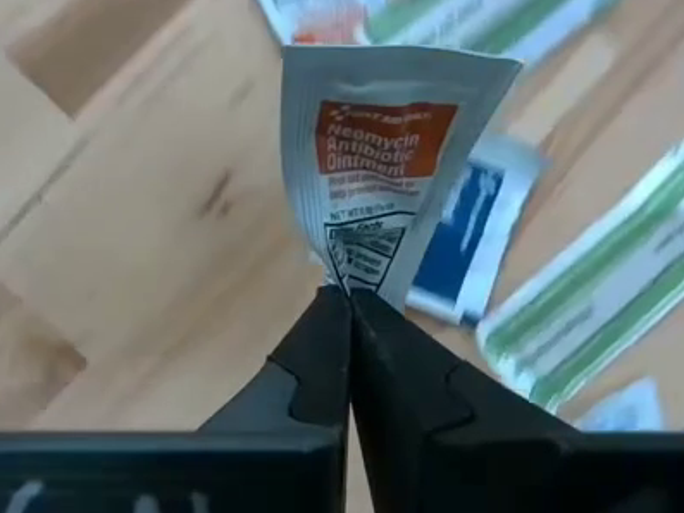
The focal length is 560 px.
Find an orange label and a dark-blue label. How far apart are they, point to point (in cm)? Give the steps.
Orange label: pixel (385, 140), depth ≈ 10.4 cm
Dark-blue label: pixel (445, 262), depth ≈ 15.0 cm
Gap across the image ≈ 3.5 cm
Depth gap = 15.0 - 10.4 = 4.6 cm
Distance = √(gap across the image² + depth gap²) = √(3.5² + 4.6²) = 5.8 cm
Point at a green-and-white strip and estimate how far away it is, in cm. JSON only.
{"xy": [683, 222], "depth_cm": 16.0}
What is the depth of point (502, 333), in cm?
15.4
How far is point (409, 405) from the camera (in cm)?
6.5
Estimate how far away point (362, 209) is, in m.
0.108
